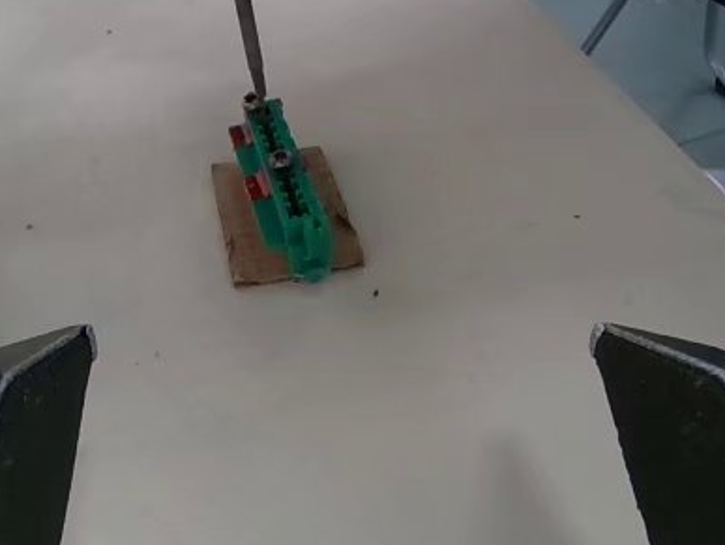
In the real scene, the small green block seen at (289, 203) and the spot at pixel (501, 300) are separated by 2in, point to point.
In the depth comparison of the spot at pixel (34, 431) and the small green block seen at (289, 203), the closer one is the spot at pixel (34, 431).
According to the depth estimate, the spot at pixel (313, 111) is 8in from the camera.
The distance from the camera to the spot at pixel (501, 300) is 6in.
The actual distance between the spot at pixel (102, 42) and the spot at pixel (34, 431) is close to 7in.
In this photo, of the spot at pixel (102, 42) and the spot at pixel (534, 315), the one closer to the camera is the spot at pixel (534, 315).
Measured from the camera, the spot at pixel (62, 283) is 6in away.
